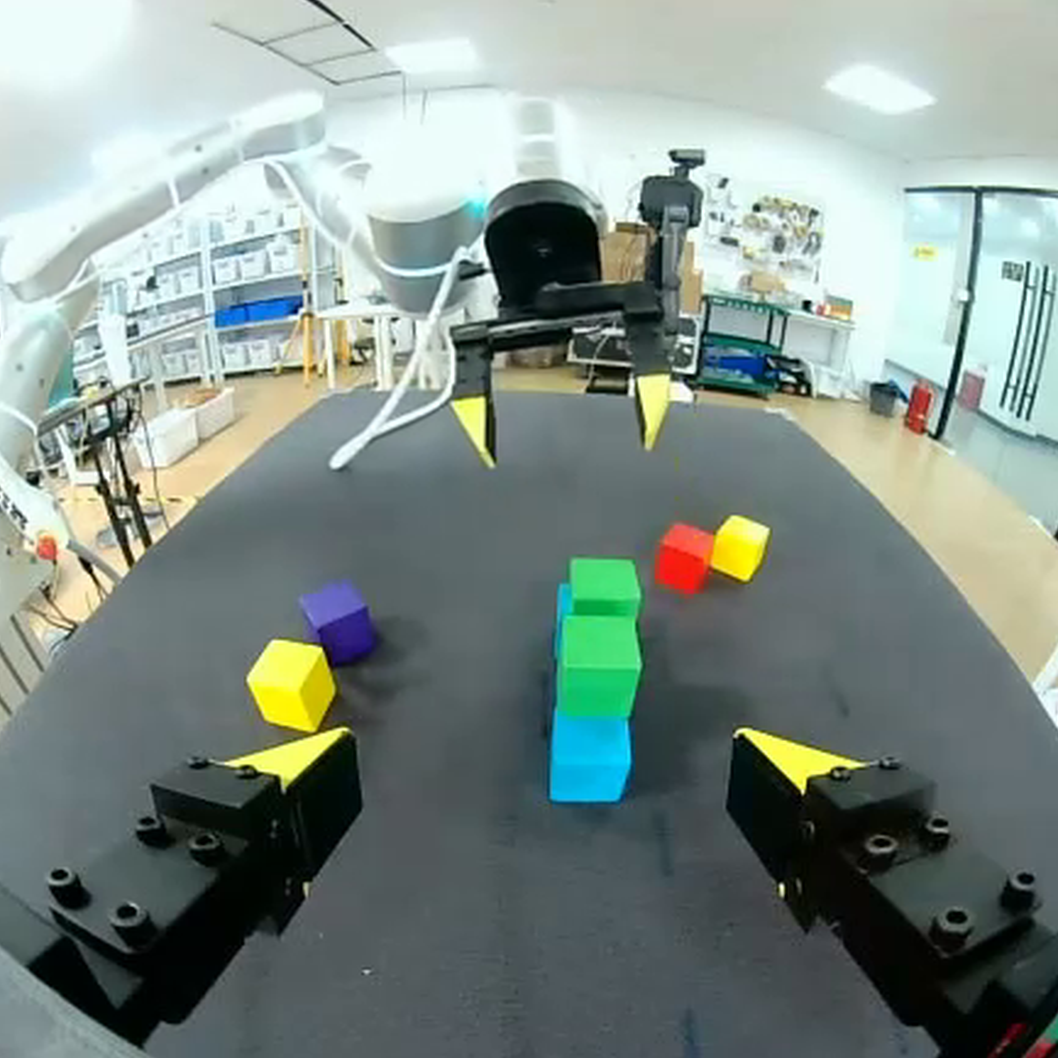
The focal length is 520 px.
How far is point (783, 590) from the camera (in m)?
0.335
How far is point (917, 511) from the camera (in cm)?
221.9
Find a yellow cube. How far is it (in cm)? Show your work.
Location: (741, 546)
Edge pixels: (728, 577), (748, 519)
Span in pixels = sqrt((748 - 728)**2 + (577 - 519)**2) = 61 px
True span ~ 4.2 cm
Depth = focal length * true span / span in pixels = 520 * 4.2 / 61 = 35.8 cm
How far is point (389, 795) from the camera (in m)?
0.194
